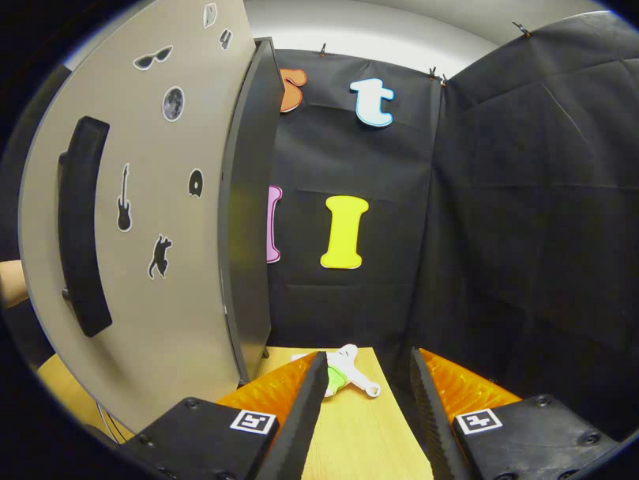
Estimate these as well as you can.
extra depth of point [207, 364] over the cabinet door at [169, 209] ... 7 cm
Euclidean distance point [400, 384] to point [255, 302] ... 85 cm
